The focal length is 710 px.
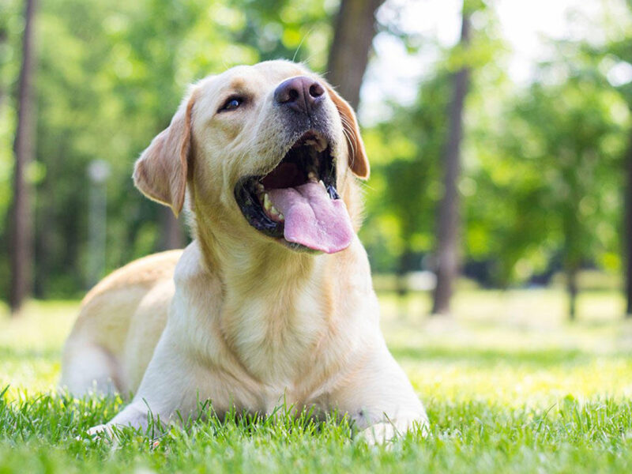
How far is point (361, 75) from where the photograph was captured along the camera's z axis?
835 centimetres

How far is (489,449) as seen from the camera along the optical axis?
2.38 m

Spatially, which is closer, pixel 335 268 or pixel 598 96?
pixel 335 268

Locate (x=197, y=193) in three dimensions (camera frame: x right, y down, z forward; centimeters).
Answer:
(-61, -23, 366)

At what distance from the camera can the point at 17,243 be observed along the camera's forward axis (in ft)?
56.1

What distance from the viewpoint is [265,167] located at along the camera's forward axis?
3213 mm

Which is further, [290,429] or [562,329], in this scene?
[562,329]

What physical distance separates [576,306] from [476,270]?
4072 centimetres

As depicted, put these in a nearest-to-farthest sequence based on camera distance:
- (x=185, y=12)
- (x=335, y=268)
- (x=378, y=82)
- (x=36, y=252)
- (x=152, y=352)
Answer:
(x=335, y=268), (x=152, y=352), (x=185, y=12), (x=378, y=82), (x=36, y=252)

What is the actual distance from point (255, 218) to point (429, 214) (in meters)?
22.1

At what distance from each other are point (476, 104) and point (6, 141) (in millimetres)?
14239

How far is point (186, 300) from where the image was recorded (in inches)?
137

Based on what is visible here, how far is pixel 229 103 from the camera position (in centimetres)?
355

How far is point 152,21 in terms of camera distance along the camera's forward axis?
761 inches

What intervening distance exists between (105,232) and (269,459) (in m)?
40.3

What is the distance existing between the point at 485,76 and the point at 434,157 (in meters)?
3.05

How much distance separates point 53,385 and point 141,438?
2290 millimetres

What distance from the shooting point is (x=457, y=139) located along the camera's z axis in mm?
15829

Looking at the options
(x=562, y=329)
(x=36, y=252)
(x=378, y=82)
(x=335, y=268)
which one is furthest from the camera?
(x=36, y=252)

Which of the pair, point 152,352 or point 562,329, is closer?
point 152,352

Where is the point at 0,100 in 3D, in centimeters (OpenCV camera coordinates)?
(-834, -360, 1869)

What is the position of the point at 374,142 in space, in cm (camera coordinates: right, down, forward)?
(213, -342, 2559)

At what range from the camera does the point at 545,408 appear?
3.79m
